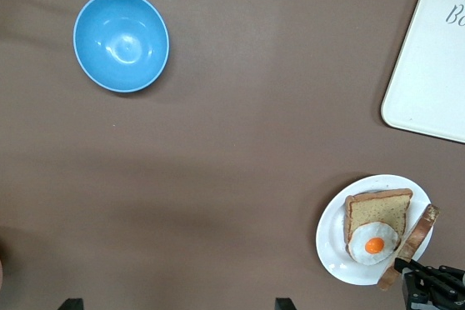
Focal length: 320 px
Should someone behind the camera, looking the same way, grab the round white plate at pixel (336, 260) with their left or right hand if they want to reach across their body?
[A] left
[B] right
[A]
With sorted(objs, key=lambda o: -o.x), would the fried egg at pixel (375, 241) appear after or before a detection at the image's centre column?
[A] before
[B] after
[A]
